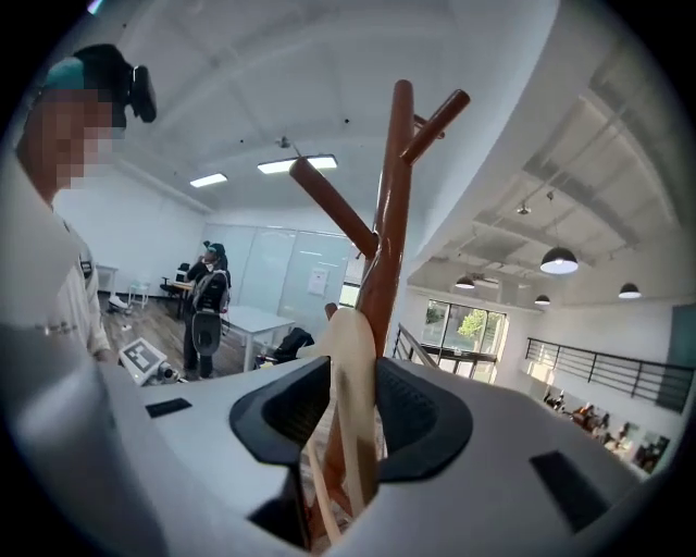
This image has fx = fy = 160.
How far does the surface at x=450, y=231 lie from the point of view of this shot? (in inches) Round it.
Roughly 56 inches
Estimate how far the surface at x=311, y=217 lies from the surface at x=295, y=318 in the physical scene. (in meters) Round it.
Roughly 2.05 meters
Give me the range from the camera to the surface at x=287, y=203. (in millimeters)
Roughly 3375 millimeters
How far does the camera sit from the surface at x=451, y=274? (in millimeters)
Roughly 4851 millimeters
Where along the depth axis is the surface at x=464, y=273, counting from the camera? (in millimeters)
Roughly 4637 millimeters
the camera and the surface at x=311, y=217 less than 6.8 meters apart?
Yes
